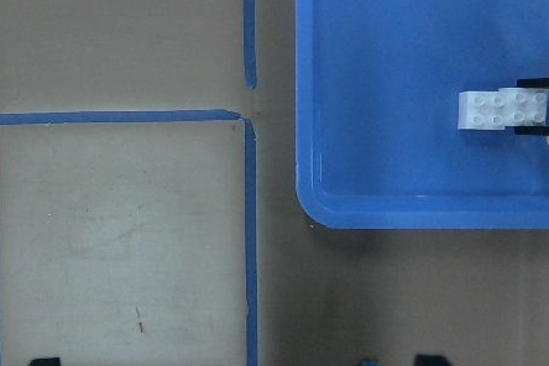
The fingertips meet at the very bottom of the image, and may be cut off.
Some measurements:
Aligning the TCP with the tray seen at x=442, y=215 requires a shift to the right.
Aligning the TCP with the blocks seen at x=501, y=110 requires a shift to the right.
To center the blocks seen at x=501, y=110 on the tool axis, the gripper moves 24.2cm to the right and 5.9cm up.
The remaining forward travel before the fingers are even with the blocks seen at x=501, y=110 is 33.3cm.
